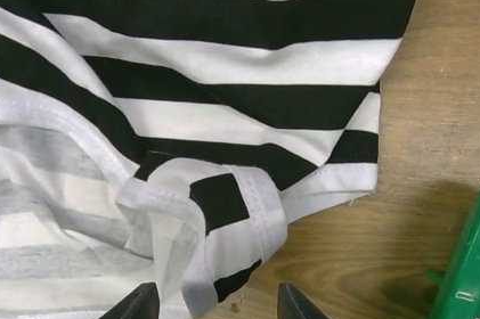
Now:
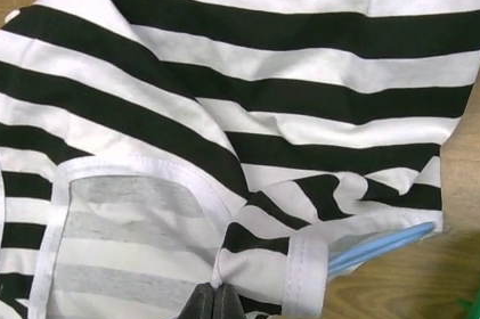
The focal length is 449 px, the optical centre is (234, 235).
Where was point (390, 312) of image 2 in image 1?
[344, 292]
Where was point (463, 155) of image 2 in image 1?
[423, 84]
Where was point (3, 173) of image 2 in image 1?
out of view
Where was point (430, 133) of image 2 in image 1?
[378, 53]
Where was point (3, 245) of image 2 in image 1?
out of view
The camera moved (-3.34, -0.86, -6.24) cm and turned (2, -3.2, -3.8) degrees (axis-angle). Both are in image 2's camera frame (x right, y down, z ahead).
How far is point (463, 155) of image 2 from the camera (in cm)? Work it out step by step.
In image 1: (423, 84)
Lens distortion: small
Without the rotation = (423, 84) rotated by (-2, 3.2, 3.8) degrees = (460, 111)
Shift in y = 111 − 155 = -44 px
Pixels from centre = 111 − 235 = -124 px
Depth = (focal length × move down − pixels from centre × move ahead) ÷ shift = (449 × (-0.86) − (-124) × (-6.24)) ÷ (-44) = (-386.14 − 773.76) ÷ (-44) = -1159.9 ÷ (-44) = 26.4 cm
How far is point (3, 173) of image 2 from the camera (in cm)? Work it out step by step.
In image 1: out of view, so can't triangulate
Depth by eye ≈ 30.2 cm
